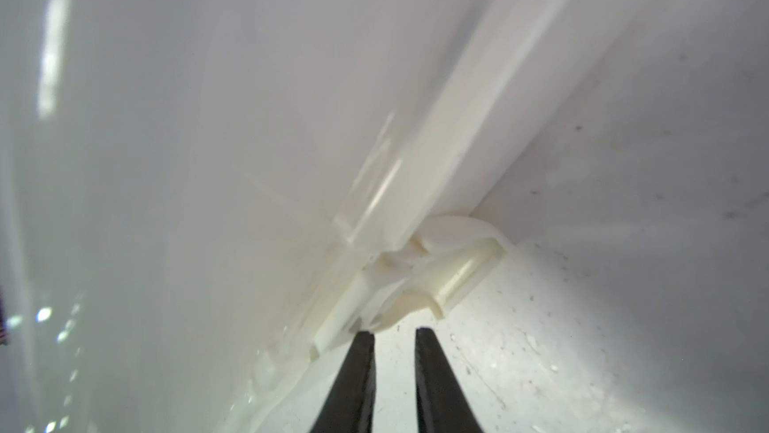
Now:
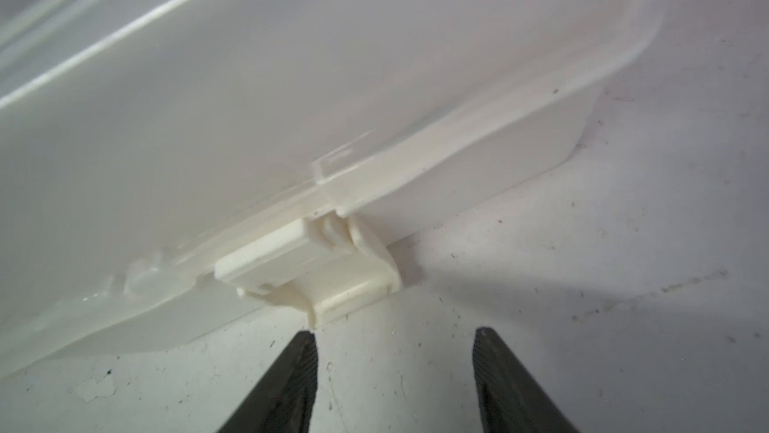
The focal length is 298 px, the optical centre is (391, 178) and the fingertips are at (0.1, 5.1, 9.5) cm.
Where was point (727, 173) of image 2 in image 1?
out of view
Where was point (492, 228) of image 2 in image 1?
[572, 141]
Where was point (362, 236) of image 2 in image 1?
[433, 242]
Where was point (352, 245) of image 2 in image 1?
[429, 254]
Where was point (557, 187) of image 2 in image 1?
[648, 41]
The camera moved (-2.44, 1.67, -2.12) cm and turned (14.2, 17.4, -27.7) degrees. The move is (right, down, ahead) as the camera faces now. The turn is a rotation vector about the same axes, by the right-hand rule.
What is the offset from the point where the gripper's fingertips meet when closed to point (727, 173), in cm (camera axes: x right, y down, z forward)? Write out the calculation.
In image 1: out of view, so can't triangulate
Depth by eye ≈ 12.1 cm
Right of the camera = (x - centre x) × depth / focal length = (727 - 391) × 12.1 / 298 = 13.6 cm
Down from the camera = (y - centre y) × depth / focal length = (173 - 178) × 12.1 / 298 = -0.2 cm
From the fingertips = (right, down, depth) - fingertips = (13.6, -0.2, 12.1) - (0.1, 5.1, 9.5) = (13.5, -5.3, 2.6) cm
Between the fingers? no
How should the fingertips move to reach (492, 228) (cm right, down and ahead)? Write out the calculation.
In image 1: (572, 141)
Lens distortion: small, but non-square pixels can throw off triangulation
Depth by eye ≈ 14.0 cm
Right of the camera ≈ 4.8 cm
Down from the camera ≈ 2.2 cm
From the fingertips = (right, down, depth) - fingertips = (4.8, 2.2, 14.0) - (0.1, 5.1, 9.5) = (4.7, -2.9, 4.5) cm
Between the fingers? no
